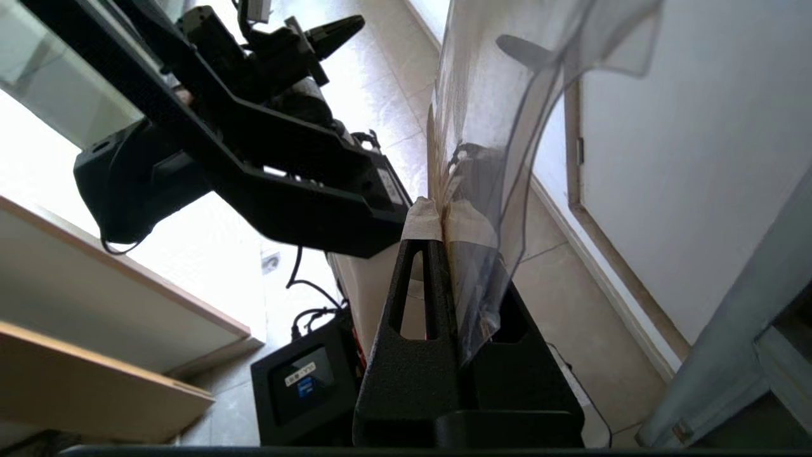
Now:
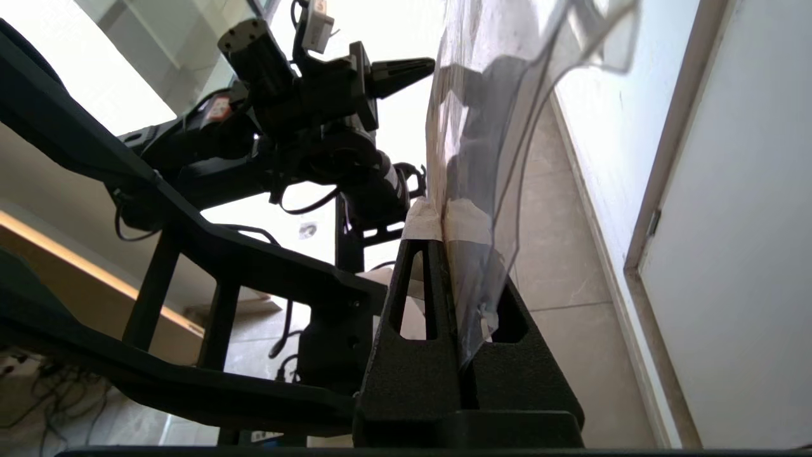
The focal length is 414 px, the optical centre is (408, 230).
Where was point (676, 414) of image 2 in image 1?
[648, 310]
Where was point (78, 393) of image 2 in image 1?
out of view
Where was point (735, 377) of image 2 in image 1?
[680, 247]
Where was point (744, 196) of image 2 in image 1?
[638, 88]
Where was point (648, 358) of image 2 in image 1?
[611, 273]
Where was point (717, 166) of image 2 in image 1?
[611, 74]
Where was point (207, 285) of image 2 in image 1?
[182, 336]
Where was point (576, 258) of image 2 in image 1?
[526, 214]
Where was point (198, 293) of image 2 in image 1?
[175, 348]
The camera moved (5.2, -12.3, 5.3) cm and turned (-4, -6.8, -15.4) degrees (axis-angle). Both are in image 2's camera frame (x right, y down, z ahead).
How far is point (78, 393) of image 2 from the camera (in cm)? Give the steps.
In image 1: out of view, so can't triangulate
Depth ≈ 160.3 cm
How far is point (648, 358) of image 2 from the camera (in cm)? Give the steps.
In image 1: (611, 273)
Lens distortion: small
Corrected for the turn = (611, 273) rotated by (4, 6.8, 15.4) degrees = (657, 308)
Parallax in y = 308 − 358 = -50 px
Pixels from centre = 308 − 230 = 78 px
Depth = (focal length × move down − pixels from centre × move ahead) ÷ parallax = (414 × (-12.3) − 78 × 5.3) ÷ (-50) = (-5092.2 − 413.4) ÷ (-50) = -5505.6 ÷ (-50) = 110.1 cm
